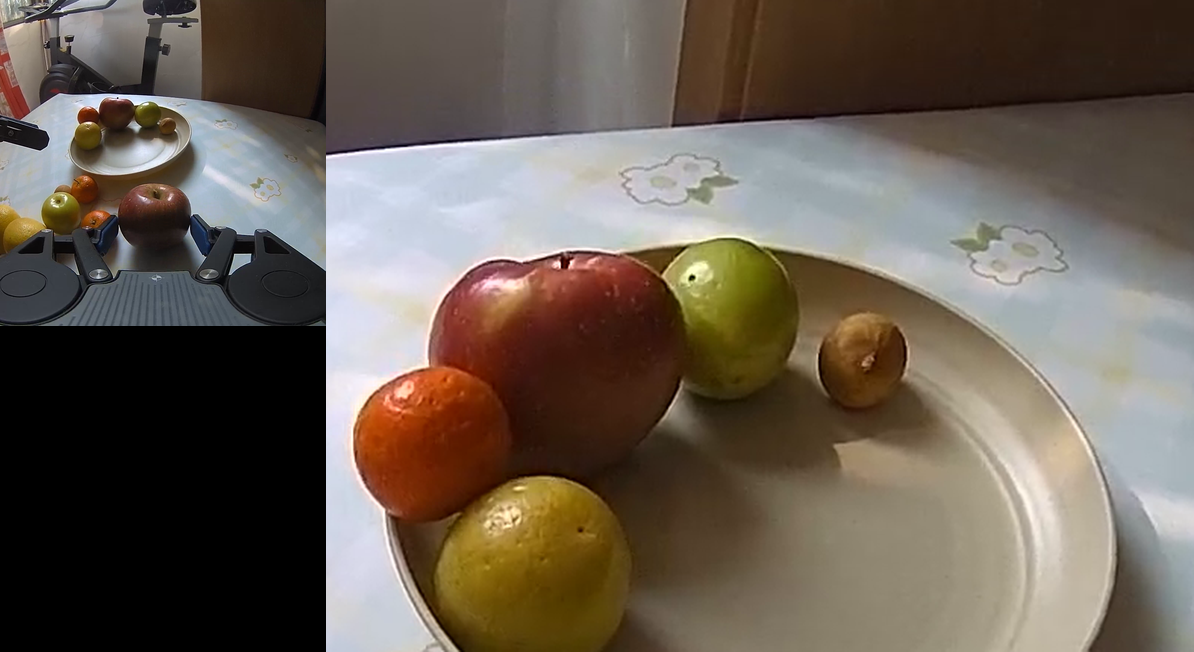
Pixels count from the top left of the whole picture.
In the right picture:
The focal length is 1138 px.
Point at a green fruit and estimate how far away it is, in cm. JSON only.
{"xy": [734, 317], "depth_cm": 32.0}
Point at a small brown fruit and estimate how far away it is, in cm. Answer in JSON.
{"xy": [861, 360], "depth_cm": 34.1}
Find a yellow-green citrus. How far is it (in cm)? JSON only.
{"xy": [529, 576], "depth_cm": 24.0}
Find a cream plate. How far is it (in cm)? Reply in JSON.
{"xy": [887, 589], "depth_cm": 31.0}
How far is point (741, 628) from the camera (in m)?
0.290
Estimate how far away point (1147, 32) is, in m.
0.580
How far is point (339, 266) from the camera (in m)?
0.362
